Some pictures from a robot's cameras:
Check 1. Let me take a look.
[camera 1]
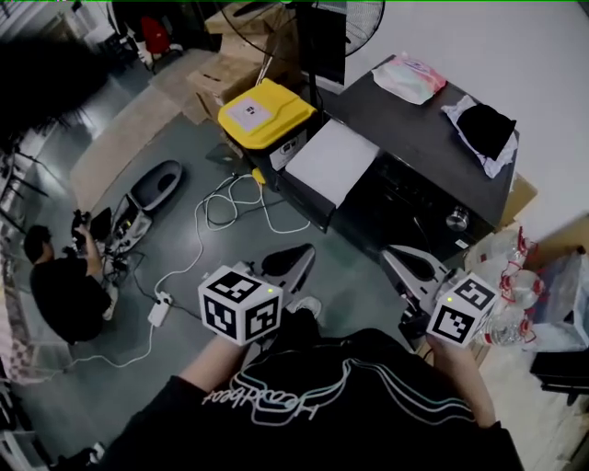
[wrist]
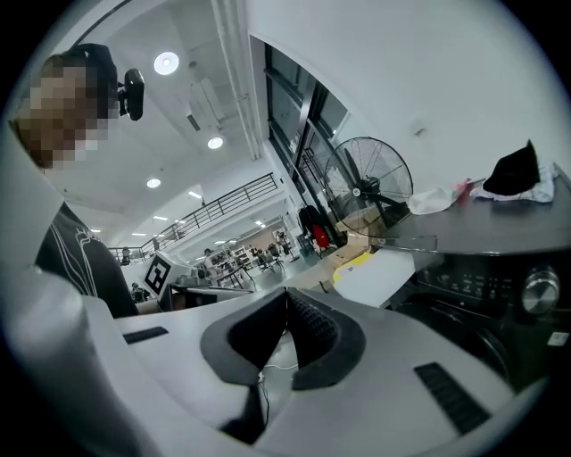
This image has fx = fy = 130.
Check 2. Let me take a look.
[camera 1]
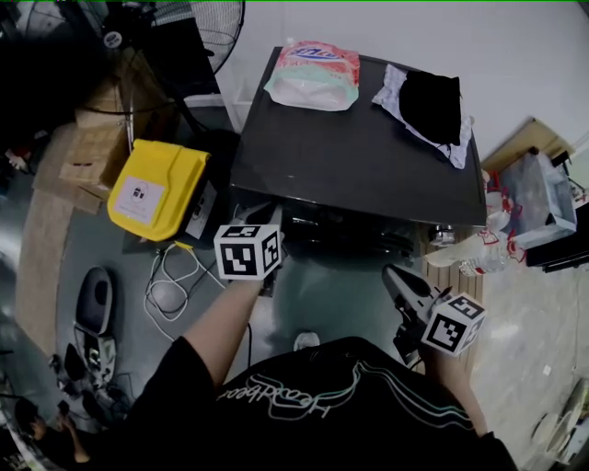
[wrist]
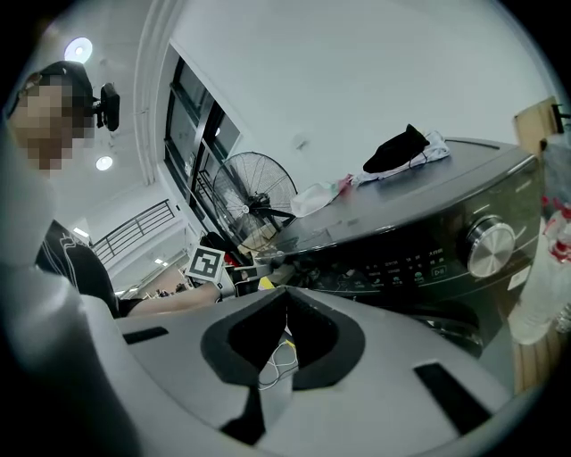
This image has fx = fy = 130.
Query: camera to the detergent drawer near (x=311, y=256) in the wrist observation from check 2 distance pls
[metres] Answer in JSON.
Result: {"answer_m": 0.22}
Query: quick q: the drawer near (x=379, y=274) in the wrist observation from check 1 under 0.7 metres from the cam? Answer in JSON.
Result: {"answer": true}
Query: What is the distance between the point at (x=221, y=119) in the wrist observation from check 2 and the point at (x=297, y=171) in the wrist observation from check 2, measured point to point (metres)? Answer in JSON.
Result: {"answer_m": 1.72}
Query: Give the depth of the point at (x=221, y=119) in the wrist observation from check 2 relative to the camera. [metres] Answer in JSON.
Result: {"answer_m": 1.63}
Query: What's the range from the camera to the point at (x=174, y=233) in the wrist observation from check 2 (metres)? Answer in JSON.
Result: {"answer_m": 4.11}
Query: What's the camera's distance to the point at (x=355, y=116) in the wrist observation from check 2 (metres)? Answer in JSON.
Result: {"answer_m": 0.60}
